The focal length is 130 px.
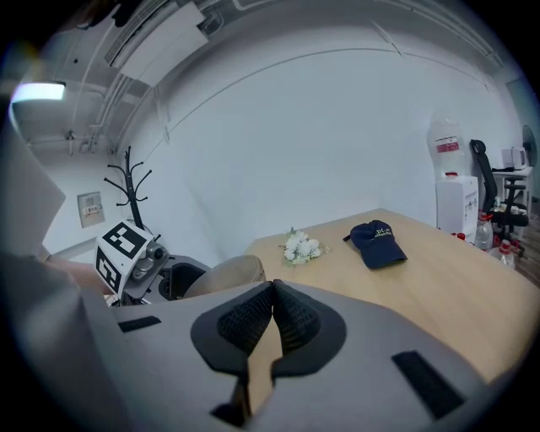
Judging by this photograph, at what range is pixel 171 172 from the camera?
118.3 centimetres

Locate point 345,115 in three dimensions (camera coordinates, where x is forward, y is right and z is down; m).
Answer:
(0.718, 0.537, -0.766)

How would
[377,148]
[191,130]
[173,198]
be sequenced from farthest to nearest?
1. [173,198]
2. [191,130]
3. [377,148]

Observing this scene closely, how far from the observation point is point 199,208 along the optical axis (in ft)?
3.888

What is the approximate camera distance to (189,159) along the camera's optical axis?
1.091m

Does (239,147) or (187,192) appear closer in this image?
(239,147)

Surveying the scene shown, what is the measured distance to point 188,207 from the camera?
1.222m

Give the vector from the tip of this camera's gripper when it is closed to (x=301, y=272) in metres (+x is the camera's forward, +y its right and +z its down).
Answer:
(0.352, 0.116, 0.153)

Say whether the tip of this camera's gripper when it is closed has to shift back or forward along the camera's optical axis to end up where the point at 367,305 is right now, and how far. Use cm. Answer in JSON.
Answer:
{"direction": "back", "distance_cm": 4.4}

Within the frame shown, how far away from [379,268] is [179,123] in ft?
6.405

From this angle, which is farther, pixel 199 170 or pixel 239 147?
pixel 199 170

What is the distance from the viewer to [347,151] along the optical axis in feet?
2.577

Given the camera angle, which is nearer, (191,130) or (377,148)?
(377,148)

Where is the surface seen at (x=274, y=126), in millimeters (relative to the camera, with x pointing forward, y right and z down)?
(857, 15, -710)

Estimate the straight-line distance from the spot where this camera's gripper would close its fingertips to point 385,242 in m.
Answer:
0.430

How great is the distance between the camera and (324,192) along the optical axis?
0.896 metres

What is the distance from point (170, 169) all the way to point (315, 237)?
5.322 feet

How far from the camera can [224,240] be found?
119.6 centimetres

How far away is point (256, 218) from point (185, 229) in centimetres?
90.6

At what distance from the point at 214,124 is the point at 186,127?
38.3 cm

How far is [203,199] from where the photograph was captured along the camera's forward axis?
1.149 metres

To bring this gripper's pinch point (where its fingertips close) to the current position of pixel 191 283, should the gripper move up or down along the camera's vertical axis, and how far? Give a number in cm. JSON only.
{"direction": "down", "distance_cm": 7.1}

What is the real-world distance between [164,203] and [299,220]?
161.6 centimetres

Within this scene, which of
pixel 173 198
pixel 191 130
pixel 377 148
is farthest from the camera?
pixel 173 198

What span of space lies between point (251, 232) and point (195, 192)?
706 millimetres

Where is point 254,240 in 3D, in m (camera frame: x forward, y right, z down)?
(1.123, -0.163, 0.191)

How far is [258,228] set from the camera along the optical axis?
108.3 cm
